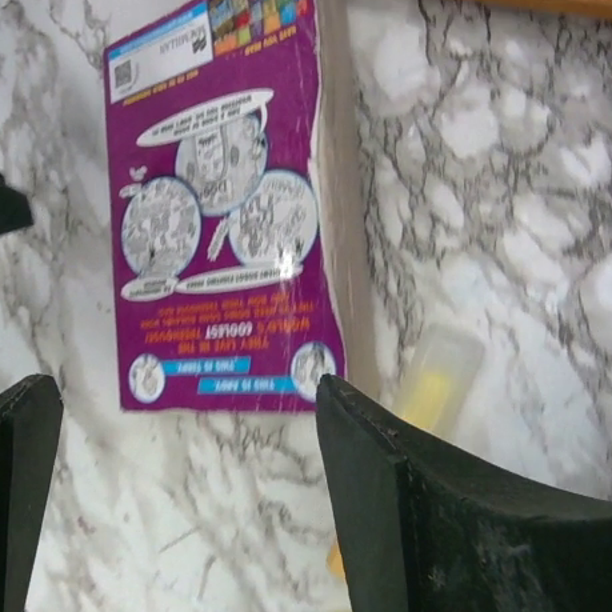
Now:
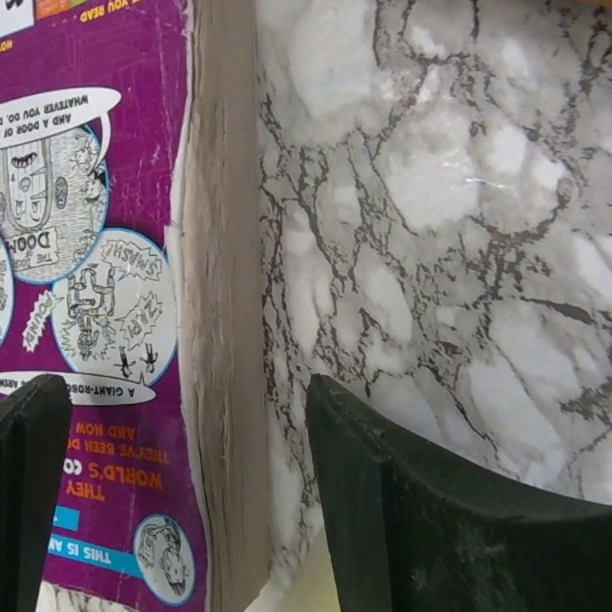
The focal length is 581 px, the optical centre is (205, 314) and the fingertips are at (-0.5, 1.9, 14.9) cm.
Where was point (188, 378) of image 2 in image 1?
[327, 248]
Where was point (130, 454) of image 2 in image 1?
[286, 311]
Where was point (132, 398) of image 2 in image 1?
[287, 274]
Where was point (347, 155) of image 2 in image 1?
[414, 120]
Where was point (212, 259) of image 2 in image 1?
[337, 180]
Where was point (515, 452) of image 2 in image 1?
[537, 286]
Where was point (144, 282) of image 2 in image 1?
[293, 200]
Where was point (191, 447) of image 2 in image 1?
[332, 293]
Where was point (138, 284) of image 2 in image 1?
[288, 202]
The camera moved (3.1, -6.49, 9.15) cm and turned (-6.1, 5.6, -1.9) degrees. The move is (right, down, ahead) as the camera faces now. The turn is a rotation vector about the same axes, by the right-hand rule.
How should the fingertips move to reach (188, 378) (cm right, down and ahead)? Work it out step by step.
Match in image 1: (327, 248)
Lens distortion: small
With the camera's turn undone = (327, 248) rotated by (6.1, -5.6, 1.9) degrees = (273, 189)
Parallax in y = 189 - 378 = -189 px
Pixels from centre = 189 - 314 = -125 px
Depth = (focal length * move down - pixels from centre * move ahead) / parallax = (581 * (-6.49) - (-125) * 9.15) / (-189) = (-3770.69 - (-1143.75)) / (-189) = -2626.94 / (-189) = 13.9 cm
Right of the camera = (x - centre x) * depth / focal length = (188 - 205) * 13.9 / 581 = -0.4 cm
Down from the camera = (y - centre y) * depth / focal length = (378 - 314) * 13.9 / 581 = 1.5 cm
From the fingertips = (right, down, depth) - fingertips = (-0.4, 1.5, 13.9) - (-0.5, 1.9, 14.9) = (0.1, -0.4, -1.0) cm
Would closing now pinch that exact spot? maybe
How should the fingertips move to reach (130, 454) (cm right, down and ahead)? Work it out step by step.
Match in image 1: (286, 311)
Lens distortion: small
With the camera's turn undone = (286, 311) rotated by (6.1, -5.6, 1.9) degrees = (230, 251)
Parallax in y = 251 - 454 = -203 px
Pixels from centre = 251 - 314 = -63 px
Depth = (focal length * move down - pixels from centre * move ahead) / parallax = (581 * (-6.49) - (-63) * 9.15) / (-203) = (-3770.69 - (-576.45)) / (-203) = -3194.24 / (-203) = 15.7 cm
Right of the camera = (x - centre x) * depth / focal length = (130 - 205) * 15.7 / 581 = -2.0 cm
Down from the camera = (y - centre y) * depth / focal length = (454 - 314) * 15.7 / 581 = 3.8 cm
From the fingertips = (right, down, depth) - fingertips = (-2.0, 3.8, 15.7) - (-0.5, 1.9, 14.9) = (-1.5, 1.9, 0.8) cm
Would closing now pinch that exact spot? no
